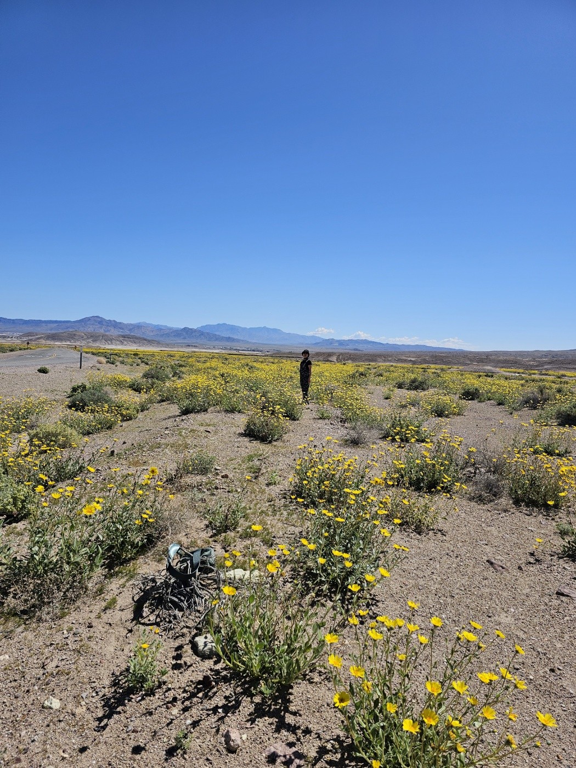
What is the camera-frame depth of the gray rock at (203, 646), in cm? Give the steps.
Edges: (191, 646), (215, 646)
Real size parallel to the image plane ≈ 20.3 cm
Size in the image = 215 - 191 = 24 px
Focal length ≈ 370 px
Distance from the camera = focal length · real size / size in the image = 370 · 20.3 / 24 = 313.0 cm
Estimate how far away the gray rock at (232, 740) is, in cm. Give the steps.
Edges: (232, 728), (232, 753)
Real size parallel to the image plane ≈ 16.4 cm
Size in the image = 753 - 728 = 25 px
Distance from the camera = focal length · real size / size in the image = 370 · 16.4 / 25 = 242.7 cm
